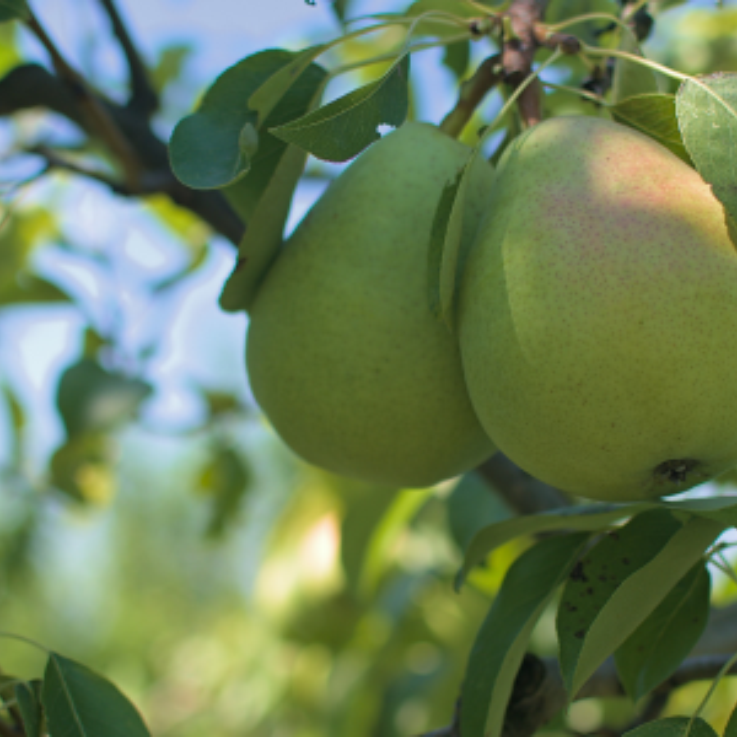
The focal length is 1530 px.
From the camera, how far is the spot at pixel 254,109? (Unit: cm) Approximately 35 centimeters.
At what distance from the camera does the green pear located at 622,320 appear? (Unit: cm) Approximately 29 centimeters.
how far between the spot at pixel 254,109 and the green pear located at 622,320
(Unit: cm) Approximately 10 centimeters.
